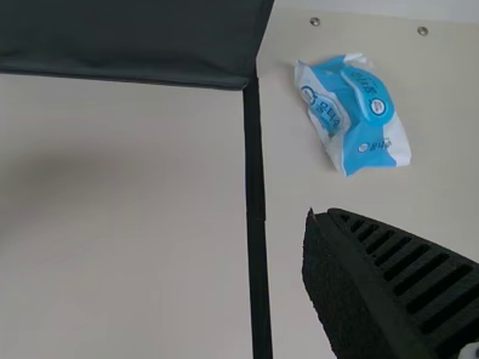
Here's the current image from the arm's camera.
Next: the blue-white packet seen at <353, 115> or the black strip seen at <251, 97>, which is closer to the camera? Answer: The blue-white packet
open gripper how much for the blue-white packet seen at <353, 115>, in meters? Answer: Around 0.08m
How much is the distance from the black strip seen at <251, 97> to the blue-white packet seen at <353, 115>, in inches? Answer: Around 5in
